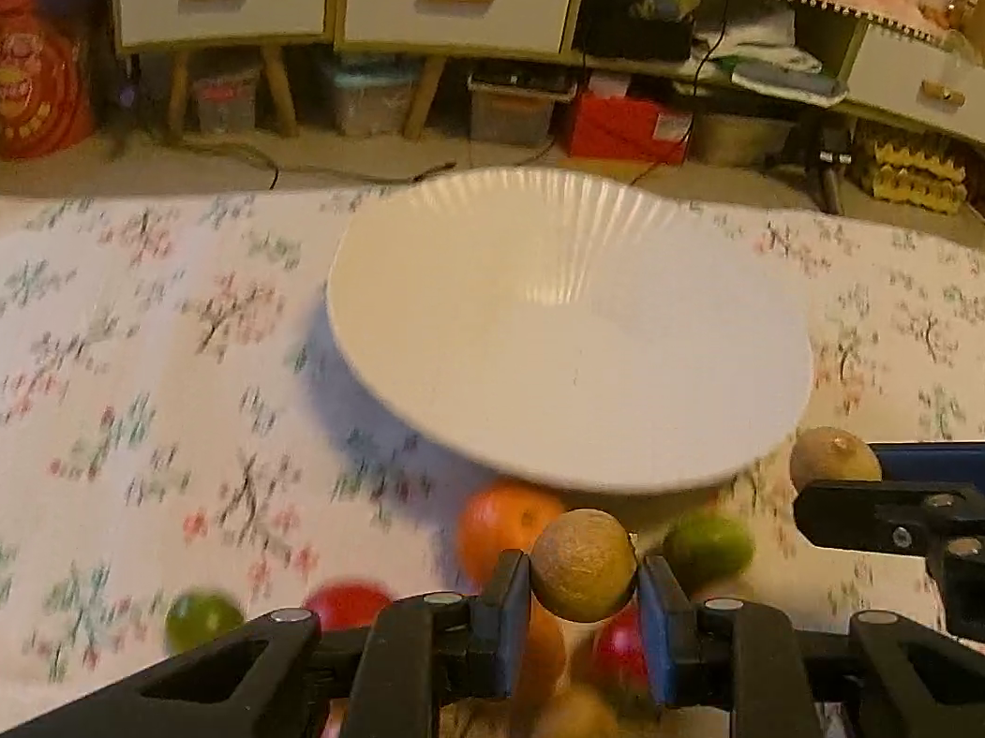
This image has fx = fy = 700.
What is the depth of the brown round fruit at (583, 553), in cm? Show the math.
Actual size ≈ 2.5 cm
Edge pixels: (583, 509), (583, 625)
Apparent size = 625 - 509 = 116 px
Distance from the camera = focal length * actual size / apparent size = 700 * 2.5 / 116 = 15.1 cm
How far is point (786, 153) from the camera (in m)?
1.320
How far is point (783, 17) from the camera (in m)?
1.123
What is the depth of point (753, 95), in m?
1.182
